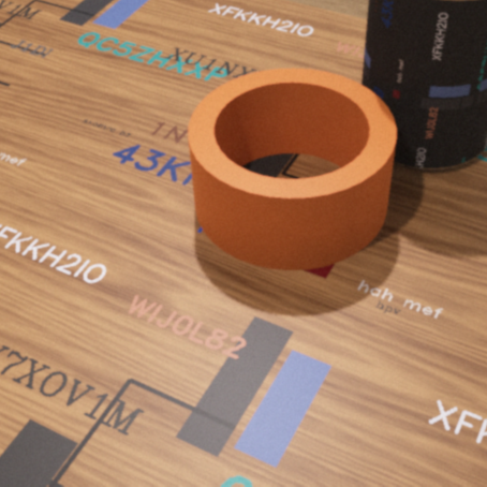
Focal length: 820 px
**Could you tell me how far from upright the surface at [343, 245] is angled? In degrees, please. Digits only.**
0

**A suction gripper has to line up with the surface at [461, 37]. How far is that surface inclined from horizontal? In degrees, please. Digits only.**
90

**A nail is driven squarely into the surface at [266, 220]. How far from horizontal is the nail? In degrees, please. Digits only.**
0

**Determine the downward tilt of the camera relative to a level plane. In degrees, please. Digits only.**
46

